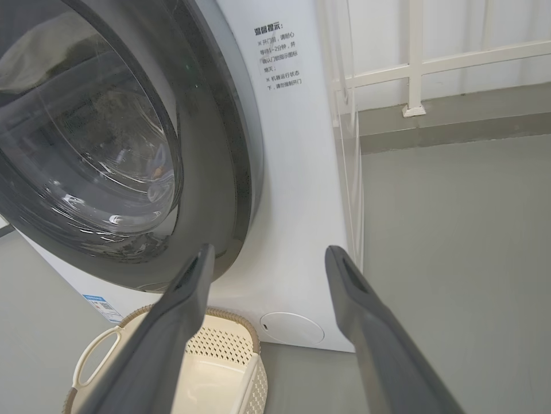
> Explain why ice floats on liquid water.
Ice floats because it is less dense than liquid water.
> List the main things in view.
A washing machine, a cream basket, a white railing, a low ledge and two grey gripper fingers are in view.
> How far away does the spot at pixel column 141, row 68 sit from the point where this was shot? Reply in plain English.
From the lens, the spot at pixel column 141, row 68 is about 8.2 in away.
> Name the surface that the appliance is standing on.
A smooth grey floor
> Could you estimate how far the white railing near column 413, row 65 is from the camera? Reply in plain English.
The z-distance from the camera to the white railing near column 413, row 65 is 33.2 in.
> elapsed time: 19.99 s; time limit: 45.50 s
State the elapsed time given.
The elapsed time is 19.99 s.
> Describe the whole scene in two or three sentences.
A white front-loading washing machine with a large dark-rimmed round door stands on a grey floor, with a cream plastic basket in front of it. A white railing and a low ledge are visible to the right. Two grey gripper fingers reach in from the bottom of the view.
